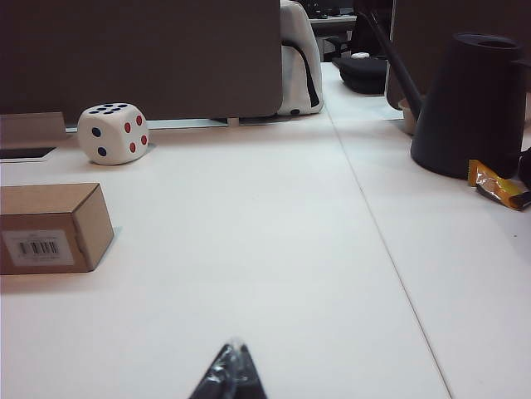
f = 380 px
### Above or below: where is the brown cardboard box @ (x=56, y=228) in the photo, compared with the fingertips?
The brown cardboard box @ (x=56, y=228) appears above the fingertips in the photo.

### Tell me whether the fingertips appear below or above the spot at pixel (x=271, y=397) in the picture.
The fingertips appear above the spot at pixel (x=271, y=397) in the picture.

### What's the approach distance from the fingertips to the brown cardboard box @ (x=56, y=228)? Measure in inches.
8.5 in ahead.

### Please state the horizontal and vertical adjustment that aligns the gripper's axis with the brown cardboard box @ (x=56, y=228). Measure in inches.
You'd move 7.5 in left and 4.8 in down.

